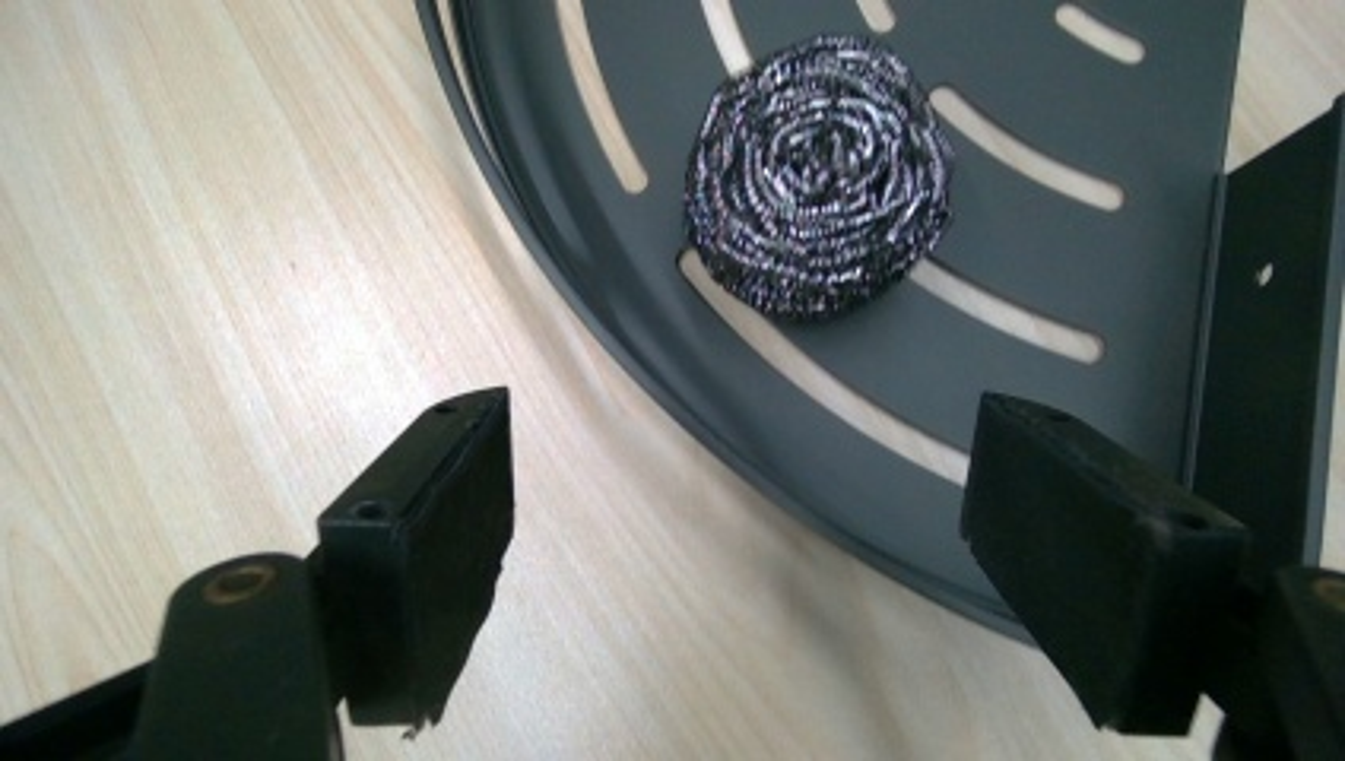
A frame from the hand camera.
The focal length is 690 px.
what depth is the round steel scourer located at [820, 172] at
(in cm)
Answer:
14
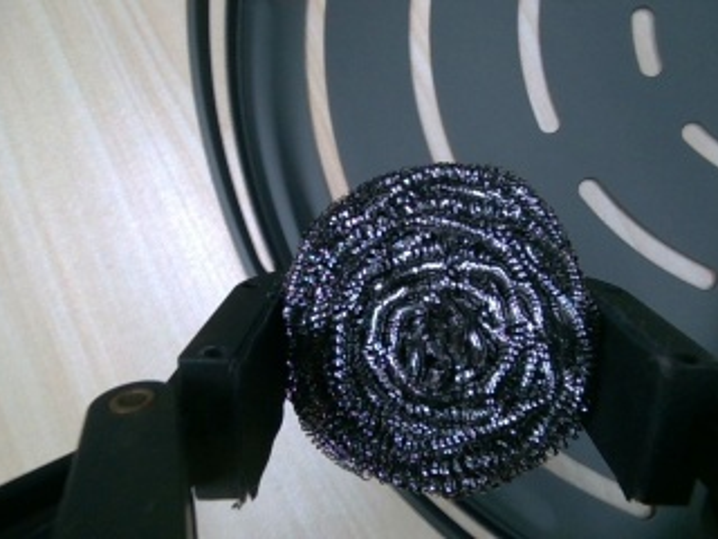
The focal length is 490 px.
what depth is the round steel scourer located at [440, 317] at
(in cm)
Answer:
7
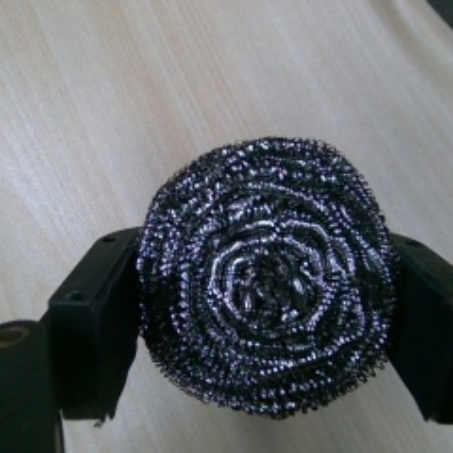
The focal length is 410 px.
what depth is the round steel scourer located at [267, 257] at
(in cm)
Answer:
7
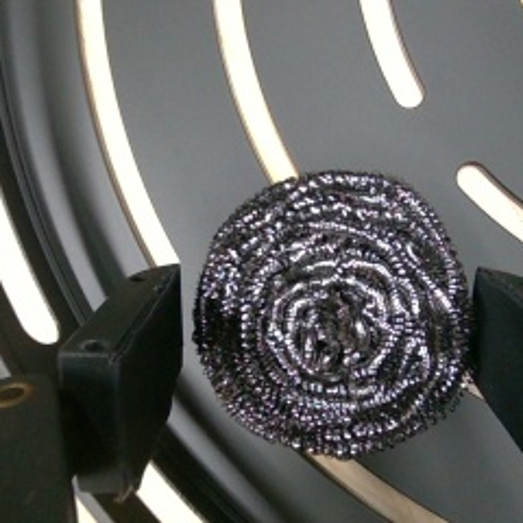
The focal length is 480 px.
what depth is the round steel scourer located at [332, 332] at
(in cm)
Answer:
8
